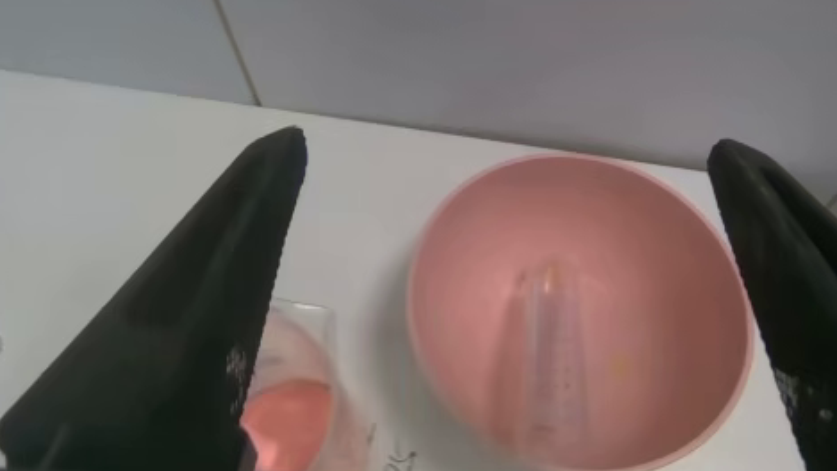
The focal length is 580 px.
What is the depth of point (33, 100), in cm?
41.3
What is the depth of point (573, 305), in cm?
31.3
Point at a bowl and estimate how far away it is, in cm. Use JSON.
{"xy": [575, 209], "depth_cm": 31.3}
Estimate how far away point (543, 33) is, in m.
0.313
